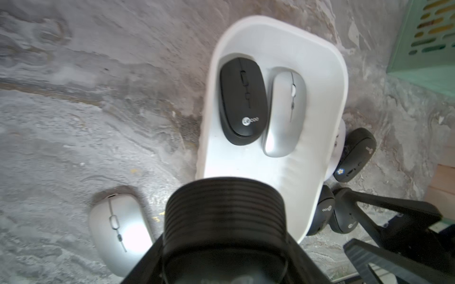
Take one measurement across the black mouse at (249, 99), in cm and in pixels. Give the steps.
True size ≈ 5.8 cm
Opposite edges: (219, 103), (267, 98)
Size in pixels = √((267 − 219)² + (103 − 98)²) = 48 px
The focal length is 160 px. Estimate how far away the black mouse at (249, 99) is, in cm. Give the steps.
Distance from the camera = focal length × true size / size in pixels = 160 × 5.8 / 48 = 19.3 cm
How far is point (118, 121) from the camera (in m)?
0.174
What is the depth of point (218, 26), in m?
0.183
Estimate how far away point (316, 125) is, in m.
0.204
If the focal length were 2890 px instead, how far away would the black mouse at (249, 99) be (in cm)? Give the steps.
Distance from the camera = focal length × true size / size in pixels = 2890 × 5.8 / 48 = 349.2 cm
